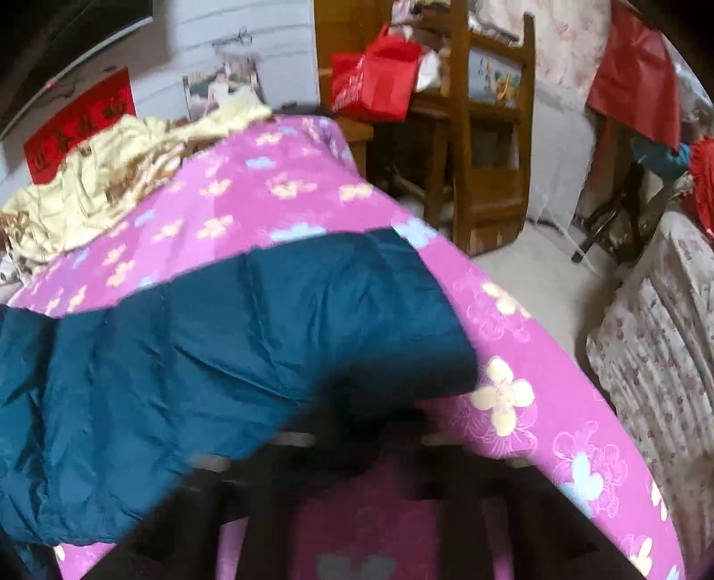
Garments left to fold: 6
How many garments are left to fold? There are 6 garments left to fold.
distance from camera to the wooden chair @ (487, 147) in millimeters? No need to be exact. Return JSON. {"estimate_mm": 717}
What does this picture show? It shows a cluttered room with a dark blue quilted item on a pink floral bed cover, a wooden chair holding a red bag, and blurry dark gripper parts at the bottom.
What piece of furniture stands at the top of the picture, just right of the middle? A wooden chair
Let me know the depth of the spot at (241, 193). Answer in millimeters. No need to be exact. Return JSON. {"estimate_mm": 287}
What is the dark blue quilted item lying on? A pink floral bed cover
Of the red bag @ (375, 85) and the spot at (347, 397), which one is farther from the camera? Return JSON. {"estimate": "red bag @ (375, 85)"}
